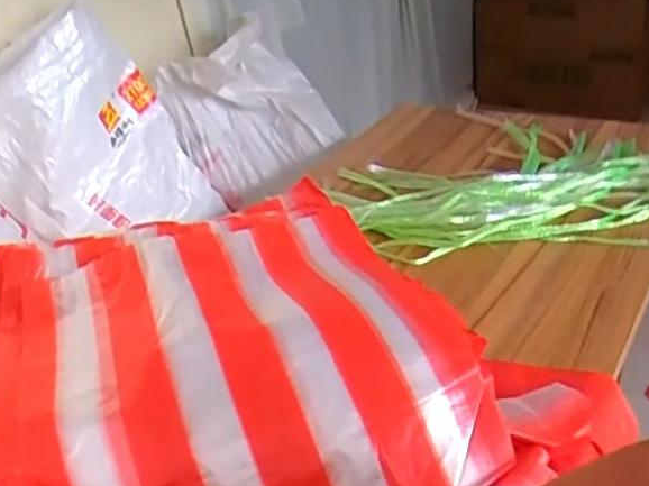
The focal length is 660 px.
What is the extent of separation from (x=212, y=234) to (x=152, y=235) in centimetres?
5.3

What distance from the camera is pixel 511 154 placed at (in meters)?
0.91

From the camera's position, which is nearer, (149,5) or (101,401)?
(101,401)

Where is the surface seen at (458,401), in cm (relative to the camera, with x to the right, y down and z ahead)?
(9.3, 11.0, 45.9)

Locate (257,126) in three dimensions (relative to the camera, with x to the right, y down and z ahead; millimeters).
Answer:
(-112, -196, 1108)

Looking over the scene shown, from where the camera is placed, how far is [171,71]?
104.9 cm

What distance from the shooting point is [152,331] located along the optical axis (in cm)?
48.5

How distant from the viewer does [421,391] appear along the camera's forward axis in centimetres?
46.0

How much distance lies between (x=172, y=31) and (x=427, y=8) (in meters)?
0.95

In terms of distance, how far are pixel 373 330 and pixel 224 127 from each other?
0.70 meters

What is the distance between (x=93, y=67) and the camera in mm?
889

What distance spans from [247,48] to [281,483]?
0.79 m

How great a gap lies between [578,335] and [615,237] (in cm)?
16.1

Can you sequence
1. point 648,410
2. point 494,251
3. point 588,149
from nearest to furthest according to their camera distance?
point 494,251 < point 588,149 < point 648,410

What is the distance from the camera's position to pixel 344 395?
0.46 m

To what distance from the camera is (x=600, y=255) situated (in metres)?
0.70

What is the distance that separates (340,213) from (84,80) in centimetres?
46.2

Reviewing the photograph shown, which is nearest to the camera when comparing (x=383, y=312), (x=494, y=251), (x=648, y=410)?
(x=383, y=312)

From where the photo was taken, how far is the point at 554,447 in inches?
18.59

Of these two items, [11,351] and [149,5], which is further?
[149,5]

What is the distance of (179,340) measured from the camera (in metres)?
0.48

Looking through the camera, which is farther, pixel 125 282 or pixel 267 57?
pixel 267 57

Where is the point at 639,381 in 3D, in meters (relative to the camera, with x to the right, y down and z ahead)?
(0.503, 0.221, 1.053)
